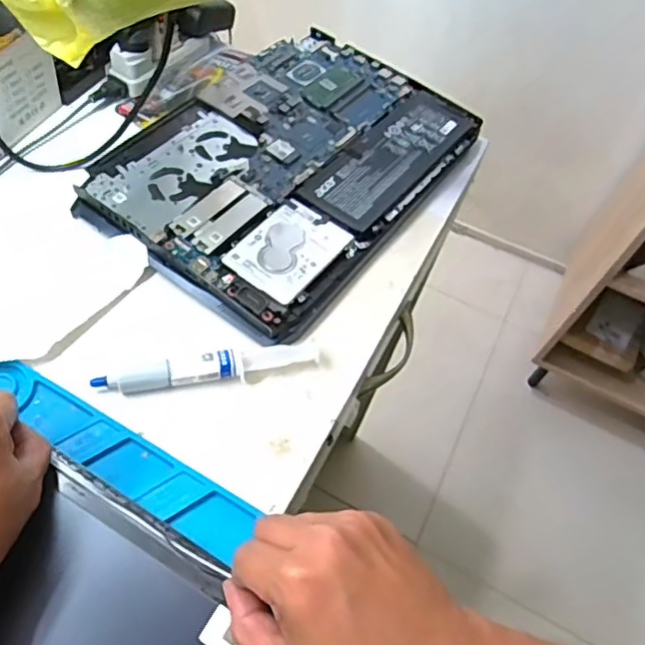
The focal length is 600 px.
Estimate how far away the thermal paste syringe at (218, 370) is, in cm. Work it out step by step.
Opposite edges: (89, 382), (321, 354)
True span ≈ 17.8 cm
Span in the image = √((321 − 89)² + (382 − 354)²) = 234 px
Distance = focal length × true span / span in the image = 600 × 17.8 / 234 = 45.6 cm
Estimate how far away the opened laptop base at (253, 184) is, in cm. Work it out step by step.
Opposite edges: (368, 54), (167, 275)
True span ≈ 29.8 cm
Span in the image = √((368 − 167)² + (275 − 54)²) = 299 px
Distance = focal length × true span / span in the image = 600 × 29.8 / 299 = 59.8 cm
